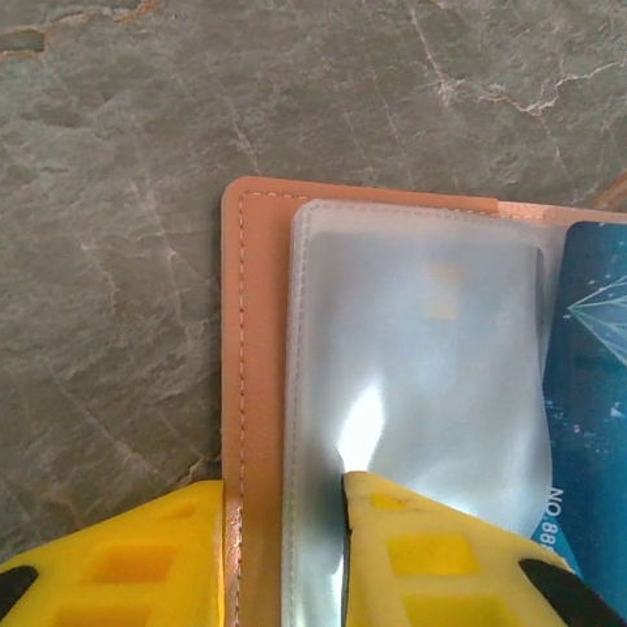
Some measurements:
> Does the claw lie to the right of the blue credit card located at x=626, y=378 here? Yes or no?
No.
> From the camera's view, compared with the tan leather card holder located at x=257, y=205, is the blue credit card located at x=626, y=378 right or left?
right
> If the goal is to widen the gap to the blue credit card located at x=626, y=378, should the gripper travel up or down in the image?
down
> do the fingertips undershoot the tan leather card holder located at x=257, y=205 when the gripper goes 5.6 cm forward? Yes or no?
No.
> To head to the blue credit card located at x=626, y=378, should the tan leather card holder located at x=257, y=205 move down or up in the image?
down
